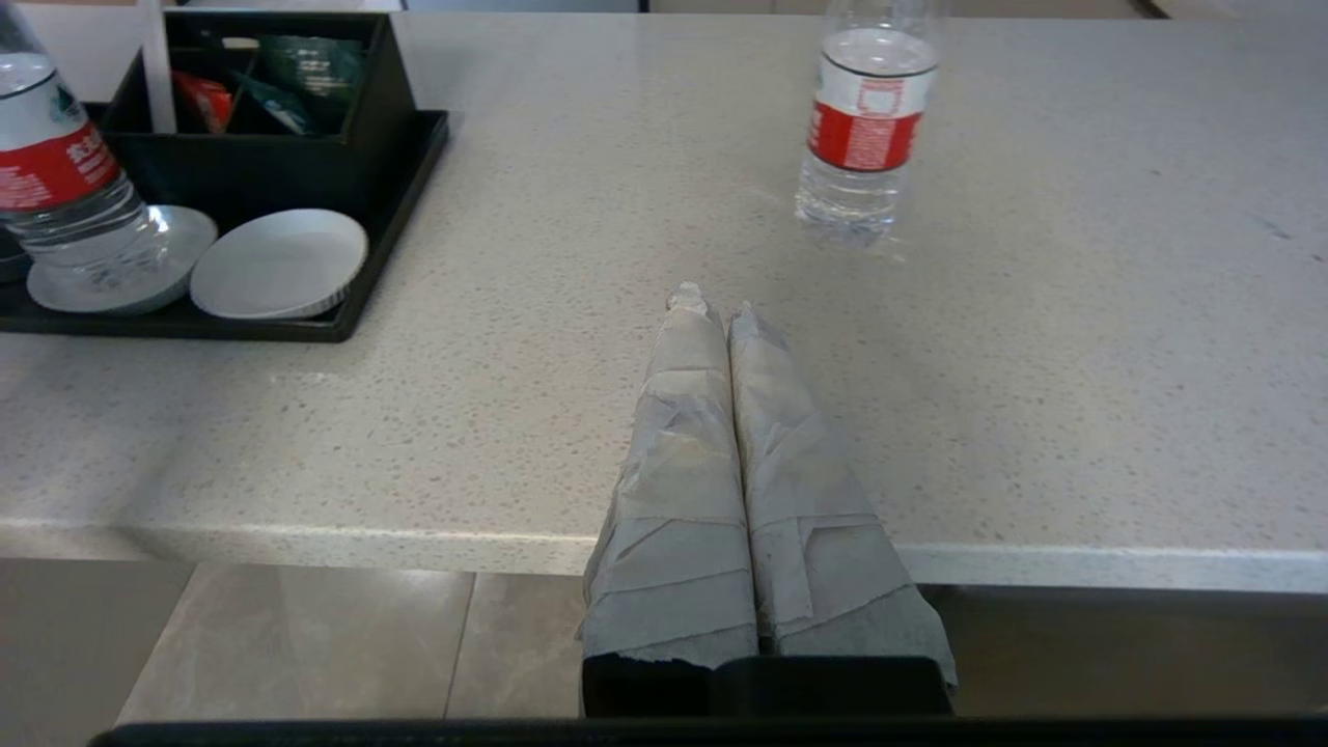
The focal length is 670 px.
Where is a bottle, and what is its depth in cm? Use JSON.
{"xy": [883, 32], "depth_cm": 35.5}
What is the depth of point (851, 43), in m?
0.37
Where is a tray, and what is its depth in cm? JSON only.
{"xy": [172, 323], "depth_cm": 38.7}
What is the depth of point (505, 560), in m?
0.32
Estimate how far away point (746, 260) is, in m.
0.43
